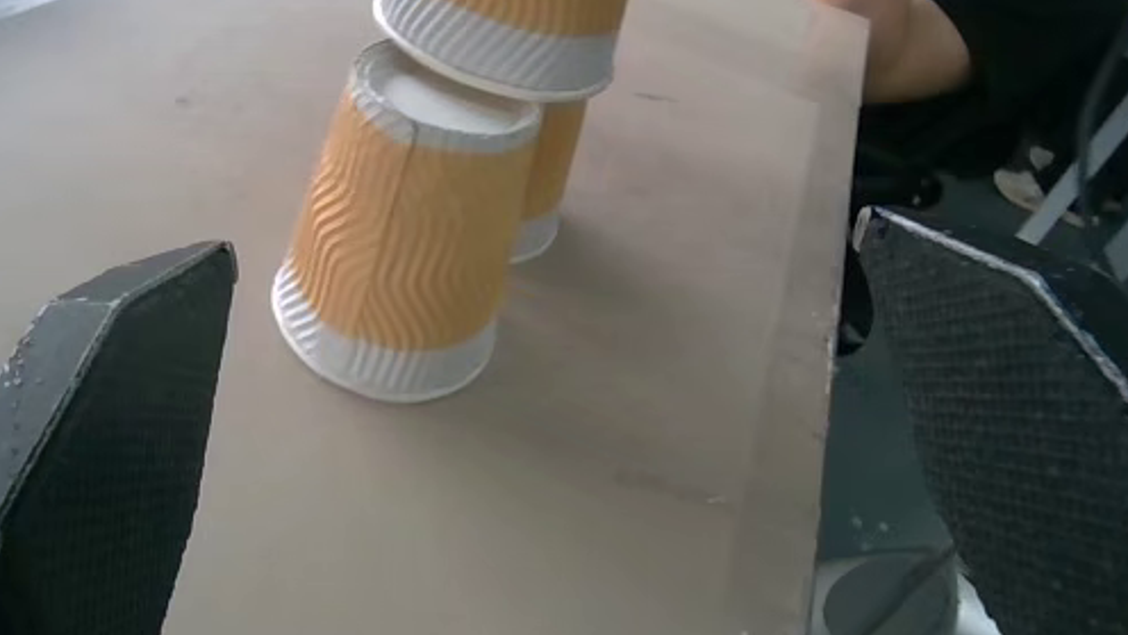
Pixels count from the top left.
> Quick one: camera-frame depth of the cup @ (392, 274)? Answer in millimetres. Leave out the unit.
238
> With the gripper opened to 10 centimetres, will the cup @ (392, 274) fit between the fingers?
Yep.
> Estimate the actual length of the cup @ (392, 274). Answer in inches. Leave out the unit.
3.5
